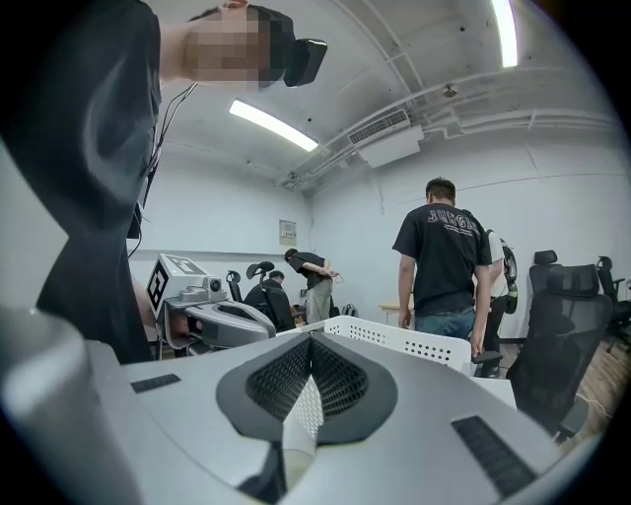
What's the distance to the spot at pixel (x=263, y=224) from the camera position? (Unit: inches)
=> 112 in or so.
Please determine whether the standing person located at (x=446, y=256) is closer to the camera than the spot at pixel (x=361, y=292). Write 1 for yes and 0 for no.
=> 1
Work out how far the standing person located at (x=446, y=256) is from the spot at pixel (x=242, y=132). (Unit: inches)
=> approx 117 in
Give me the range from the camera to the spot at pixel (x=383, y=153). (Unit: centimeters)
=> It's 195 cm away.
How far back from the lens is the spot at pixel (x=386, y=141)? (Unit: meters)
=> Estimated at 1.69 m.
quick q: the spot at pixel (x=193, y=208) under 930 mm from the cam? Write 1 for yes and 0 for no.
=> 0
